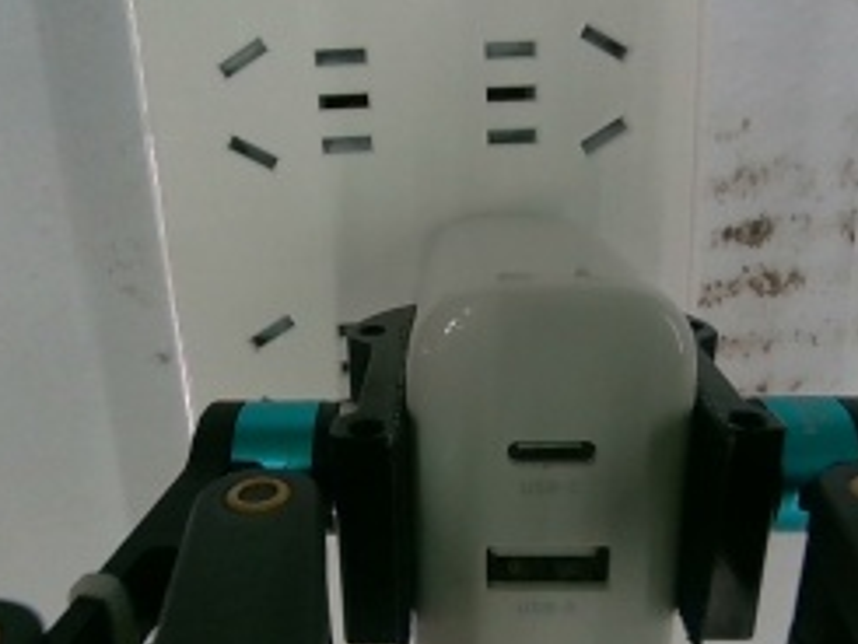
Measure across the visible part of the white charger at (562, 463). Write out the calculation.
Physical size: about 2.9 cm
Endpoints: (418, 463), (684, 463)
Size in the image = 684 - 418 = 266 px
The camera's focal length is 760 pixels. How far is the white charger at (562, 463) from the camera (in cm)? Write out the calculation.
Distance = focal length * physical size / size in the image = 760 * 2.9 / 266 = 8.3 cm
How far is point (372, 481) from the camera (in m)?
0.077
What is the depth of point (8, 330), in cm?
14.9
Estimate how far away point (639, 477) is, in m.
0.082
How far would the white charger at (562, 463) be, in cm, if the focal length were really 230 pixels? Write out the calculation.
Distance = focal length * physical size / size in the image = 230 * 2.9 / 266 = 2.5 cm
